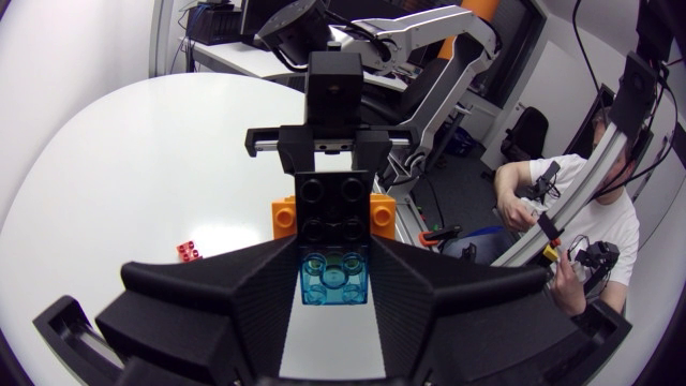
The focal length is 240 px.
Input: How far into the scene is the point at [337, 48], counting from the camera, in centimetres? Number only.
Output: 18.7
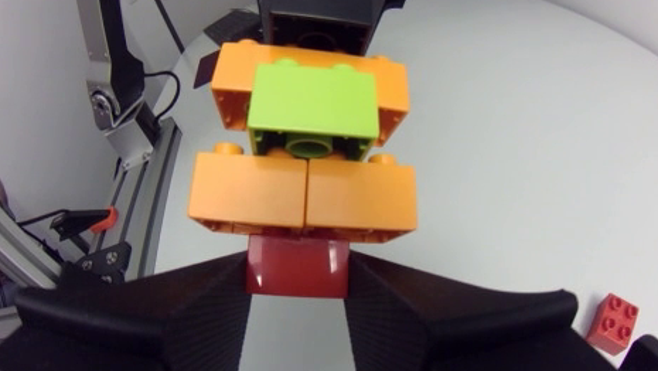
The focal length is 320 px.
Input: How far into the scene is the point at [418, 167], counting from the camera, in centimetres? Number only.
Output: 30.7
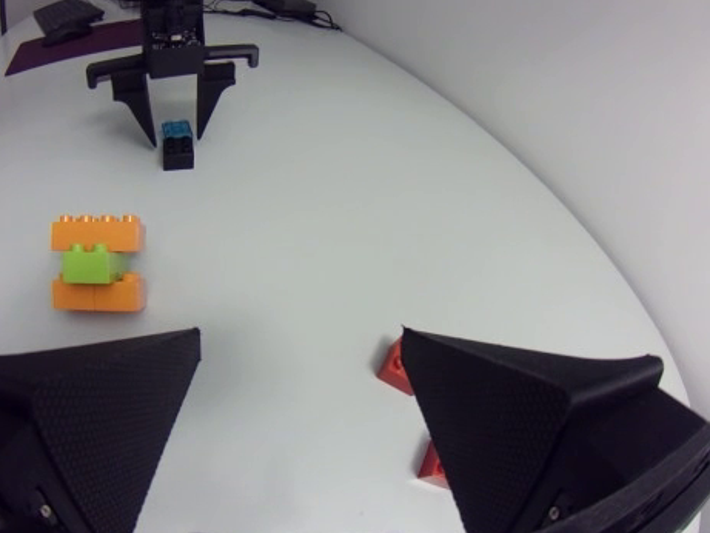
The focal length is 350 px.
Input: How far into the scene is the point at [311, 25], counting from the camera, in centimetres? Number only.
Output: 83.8
